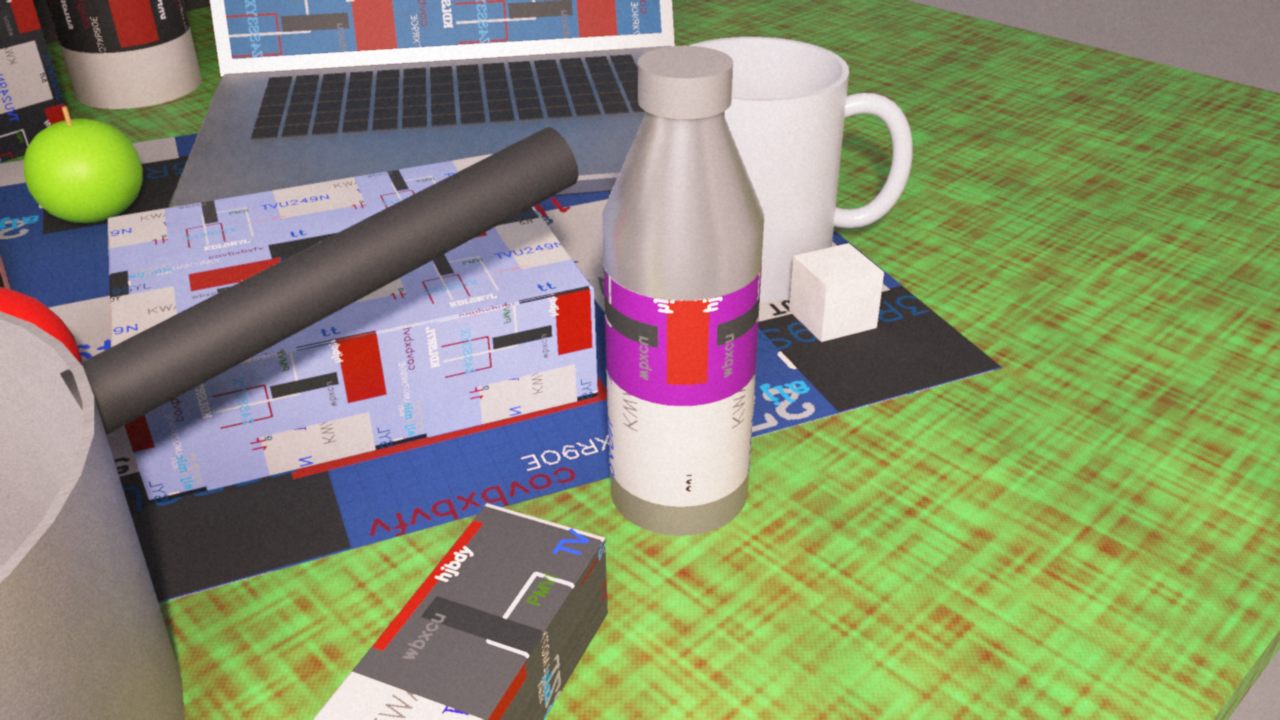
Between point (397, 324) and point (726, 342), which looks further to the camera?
point (397, 324)

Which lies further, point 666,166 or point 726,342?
point 726,342

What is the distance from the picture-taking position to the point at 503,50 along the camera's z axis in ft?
2.76

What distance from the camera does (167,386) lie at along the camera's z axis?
32.9cm

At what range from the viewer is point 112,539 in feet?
0.99

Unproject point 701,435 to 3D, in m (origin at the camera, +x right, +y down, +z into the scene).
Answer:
(0.022, 0.027, 0.402)

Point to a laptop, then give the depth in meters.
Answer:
(416,87), 0.787 meters

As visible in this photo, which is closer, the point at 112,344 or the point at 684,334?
the point at 684,334

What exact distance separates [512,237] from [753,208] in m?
0.17

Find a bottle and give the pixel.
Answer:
(682, 302)

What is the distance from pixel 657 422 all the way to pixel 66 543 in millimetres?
194

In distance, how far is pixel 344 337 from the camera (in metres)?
0.44

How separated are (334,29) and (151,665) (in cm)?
59.9

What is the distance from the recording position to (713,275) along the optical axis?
36.6cm

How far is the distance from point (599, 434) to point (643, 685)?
135mm

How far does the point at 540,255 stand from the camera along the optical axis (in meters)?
0.49

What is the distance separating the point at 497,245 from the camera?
0.50 m

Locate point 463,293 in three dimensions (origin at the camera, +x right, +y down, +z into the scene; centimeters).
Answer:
(-7.3, -2.8, 46.7)

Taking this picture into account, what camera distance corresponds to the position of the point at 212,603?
40.2 cm
